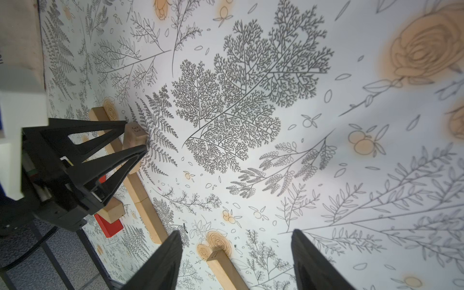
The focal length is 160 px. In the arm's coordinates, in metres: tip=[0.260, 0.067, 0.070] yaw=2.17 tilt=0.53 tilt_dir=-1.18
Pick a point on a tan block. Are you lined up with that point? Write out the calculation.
Tan block: pixel (221, 266)
Where the gripper would land: (270, 183)
Offset right in the image ≈ -0.048 m
Offset up in the image ≈ -0.120 m
Image right, in the arm's axes = (cos(yaw), sin(yaw)) = (cos(2.17), sin(2.17)) = (-0.564, 0.826)
Image up, in the arm's axes = (-sin(yaw), cos(yaw)) = (-0.826, -0.564)
Move = offset right * image right + offset up * image up = -0.048 * (-0.564, 0.826) + (-0.120) * (-0.826, -0.564) = (0.126, 0.028) m
New position = tip + move = (0.260, 0.067) + (0.126, 0.028) = (0.386, 0.095) m
Distance to move = sqrt(0.126^2 + 0.028^2) = 0.129 m
Lined up (within 0.02 m)? 0.129 >= 0.02, so no
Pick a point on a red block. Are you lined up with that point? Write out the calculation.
Red block: pixel (110, 228)
Where the gripper would land: (270, 183)
Offset right in the image ≈ -0.343 m
Offset up in the image ≈ -0.210 m
Image right, in the arm's axes = (cos(yaw), sin(yaw)) = (cos(2.17), sin(2.17)) = (-0.564, 0.826)
Image up, in the arm's axes = (-sin(yaw), cos(yaw)) = (-0.826, -0.564)
Move = offset right * image right + offset up * image up = -0.343 * (-0.564, 0.826) + (-0.210) * (-0.826, -0.564) = (0.367, -0.165) m
New position = tip + move = (0.260, 0.067) + (0.367, -0.165) = (0.627, -0.098) m
Distance to move = sqrt(0.367^2 + (-0.165)^2) = 0.402 m
Lined up (within 0.02 m)? 0.402 >= 0.02, so no
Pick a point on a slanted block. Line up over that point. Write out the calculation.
Slanted block: pixel (112, 212)
Where the gripper would land: (270, 183)
Offset right in the image ≈ -0.304 m
Offset up in the image ≈ -0.149 m
Image right, in the arm's axes = (cos(yaw), sin(yaw)) = (cos(2.17), sin(2.17)) = (-0.564, 0.826)
Image up, in the arm's axes = (-sin(yaw), cos(yaw)) = (-0.826, -0.564)
Move = offset right * image right + offset up * image up = -0.304 * (-0.564, 0.826) + (-0.149) * (-0.826, -0.564) = (0.295, -0.167) m
New position = tip + move = (0.260, 0.067) + (0.295, -0.167) = (0.555, -0.100) m
Distance to move = sqrt(0.295^2 + (-0.167)^2) = 0.339 m
Lined up before the move (within 0.02 m)? 0.339 >= 0.02, so no
